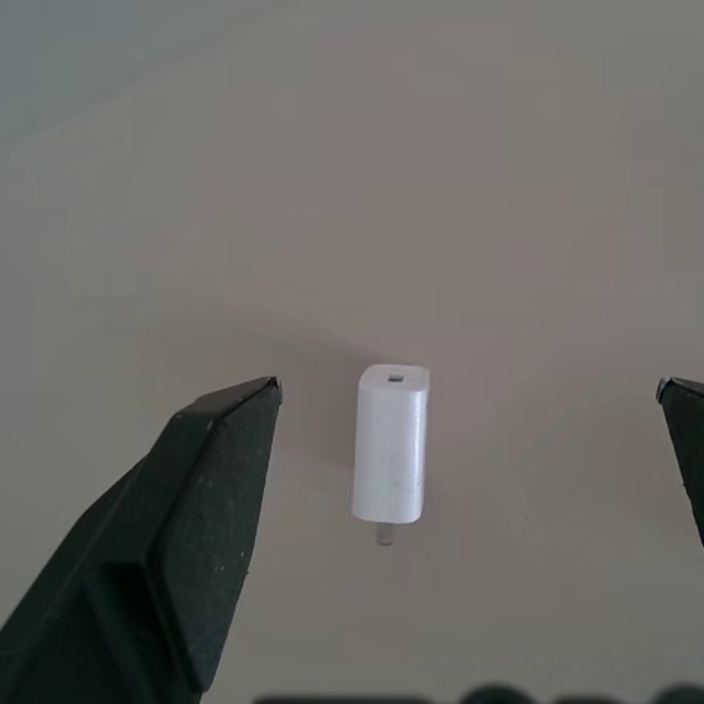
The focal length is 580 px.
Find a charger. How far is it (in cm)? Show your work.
Pixel: (392, 462)
Opposite edges: (355, 452), (424, 456)
Apparent span = √((424 − 355)² + (456 − 452)²) = 69 px
Real span ≈ 2.2 cm
Distance from the camera = focal length × real span ÷ apparent span = 580 × 2.2 ÷ 69 = 18.5 cm
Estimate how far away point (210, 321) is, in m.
0.217
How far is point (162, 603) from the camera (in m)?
0.061
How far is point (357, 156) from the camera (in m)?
0.205
